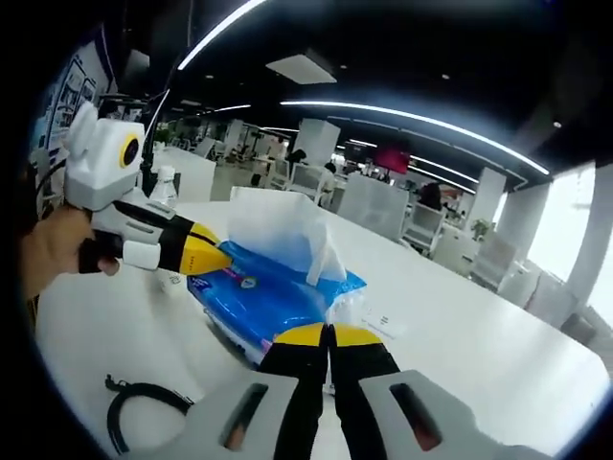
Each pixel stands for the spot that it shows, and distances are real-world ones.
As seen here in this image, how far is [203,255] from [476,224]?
3.712 metres

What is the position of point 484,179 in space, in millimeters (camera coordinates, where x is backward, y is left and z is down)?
(-4119, -4325, -1465)

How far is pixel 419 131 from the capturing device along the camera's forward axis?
401.9cm

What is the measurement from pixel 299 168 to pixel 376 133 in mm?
2823

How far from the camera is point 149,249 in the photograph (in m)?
0.110

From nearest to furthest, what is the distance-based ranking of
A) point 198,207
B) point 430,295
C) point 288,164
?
point 430,295, point 198,207, point 288,164

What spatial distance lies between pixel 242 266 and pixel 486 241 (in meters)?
2.607

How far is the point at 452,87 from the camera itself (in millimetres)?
1955

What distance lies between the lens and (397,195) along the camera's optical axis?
1360mm

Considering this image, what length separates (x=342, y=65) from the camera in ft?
8.033

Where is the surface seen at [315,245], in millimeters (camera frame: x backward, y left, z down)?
(-134, 5, 8)

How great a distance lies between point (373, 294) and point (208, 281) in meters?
0.364

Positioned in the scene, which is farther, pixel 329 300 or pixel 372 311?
pixel 372 311

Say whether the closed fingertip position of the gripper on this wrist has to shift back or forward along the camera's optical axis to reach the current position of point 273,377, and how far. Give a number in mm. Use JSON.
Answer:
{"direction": "back", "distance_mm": 70}

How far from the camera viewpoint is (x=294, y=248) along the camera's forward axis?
143 mm

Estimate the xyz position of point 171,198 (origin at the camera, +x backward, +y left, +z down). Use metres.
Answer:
(-0.262, 0.248, -0.057)

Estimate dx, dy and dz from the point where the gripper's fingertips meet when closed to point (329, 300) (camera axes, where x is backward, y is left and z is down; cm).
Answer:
(-0.1, 0.8, -1.2)

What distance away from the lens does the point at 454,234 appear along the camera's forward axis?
247.4 centimetres

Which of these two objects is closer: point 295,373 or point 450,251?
point 295,373

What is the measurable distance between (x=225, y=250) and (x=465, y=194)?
589.3 cm

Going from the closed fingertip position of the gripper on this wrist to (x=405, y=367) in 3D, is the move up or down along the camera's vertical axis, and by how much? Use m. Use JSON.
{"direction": "down", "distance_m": 0.150}

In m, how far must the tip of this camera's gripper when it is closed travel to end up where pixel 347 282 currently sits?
0.026

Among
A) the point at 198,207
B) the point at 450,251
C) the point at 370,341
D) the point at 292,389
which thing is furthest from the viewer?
the point at 450,251

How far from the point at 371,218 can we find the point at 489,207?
5.016m

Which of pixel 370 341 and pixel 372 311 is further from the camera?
pixel 372 311

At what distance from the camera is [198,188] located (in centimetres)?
171.2

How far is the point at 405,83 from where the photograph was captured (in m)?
2.400
